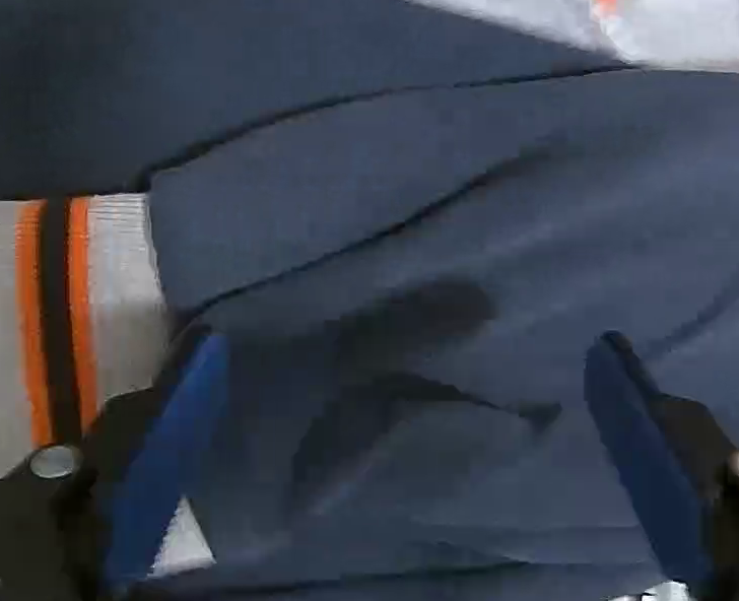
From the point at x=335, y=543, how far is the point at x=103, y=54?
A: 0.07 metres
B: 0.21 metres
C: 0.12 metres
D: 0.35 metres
C: 0.12 metres
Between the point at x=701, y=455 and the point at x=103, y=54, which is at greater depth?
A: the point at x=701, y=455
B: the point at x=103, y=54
B: the point at x=103, y=54
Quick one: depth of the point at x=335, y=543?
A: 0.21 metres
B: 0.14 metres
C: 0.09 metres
B: 0.14 metres
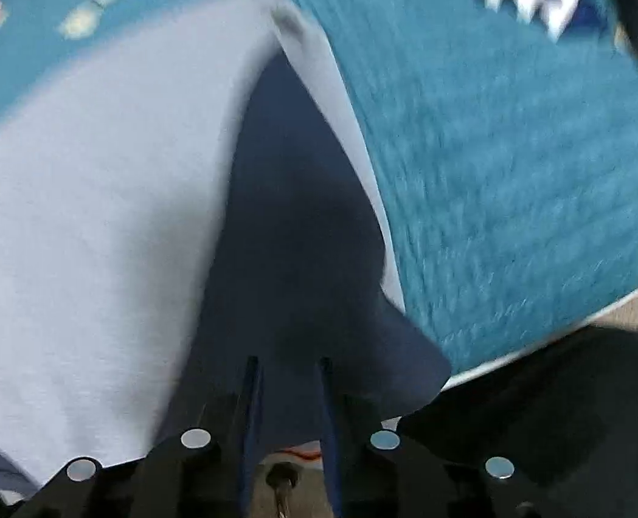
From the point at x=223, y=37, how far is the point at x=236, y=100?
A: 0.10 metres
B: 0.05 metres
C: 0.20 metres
B: 0.05 metres
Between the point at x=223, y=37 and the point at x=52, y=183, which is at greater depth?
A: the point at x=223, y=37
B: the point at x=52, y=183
B: the point at x=52, y=183
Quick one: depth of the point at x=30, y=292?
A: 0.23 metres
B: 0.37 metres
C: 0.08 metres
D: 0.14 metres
A: 0.23 metres
